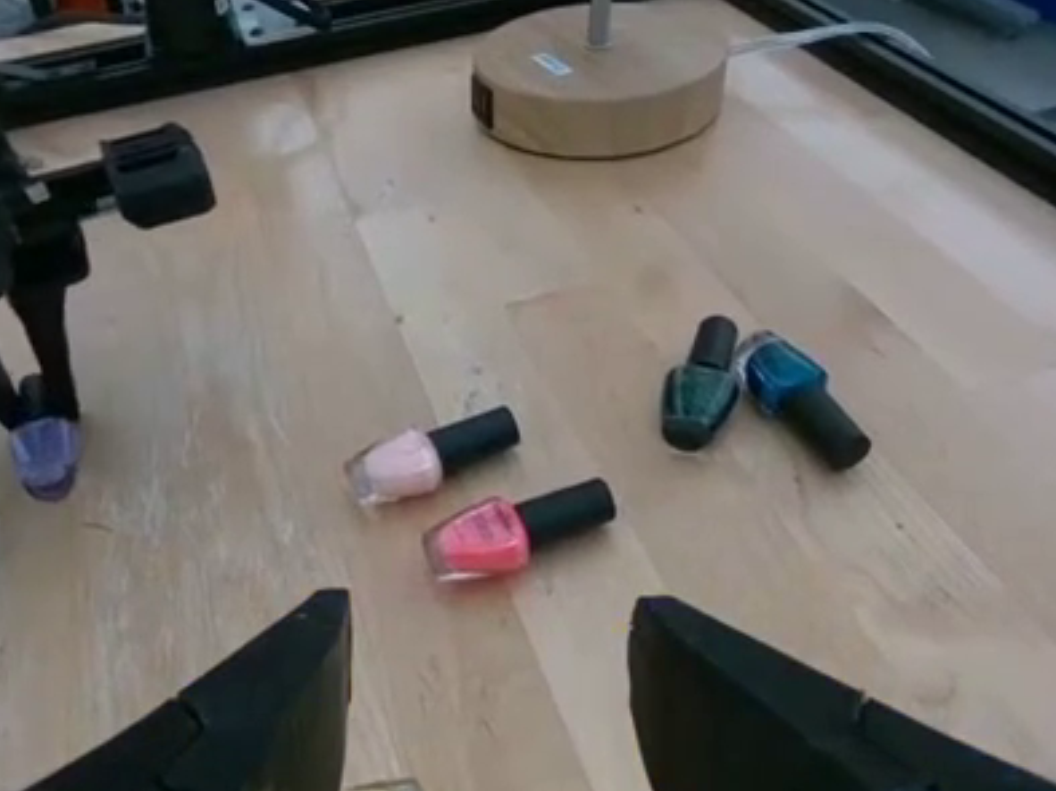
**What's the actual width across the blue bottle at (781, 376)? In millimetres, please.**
Around 23mm.

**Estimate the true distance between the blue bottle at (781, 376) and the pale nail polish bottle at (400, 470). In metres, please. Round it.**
Around 0.14m.

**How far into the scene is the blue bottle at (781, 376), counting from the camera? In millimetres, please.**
Around 309mm.

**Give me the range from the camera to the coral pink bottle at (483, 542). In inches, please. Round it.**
Around 11in.

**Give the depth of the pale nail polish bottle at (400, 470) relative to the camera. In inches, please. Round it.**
Around 12in.

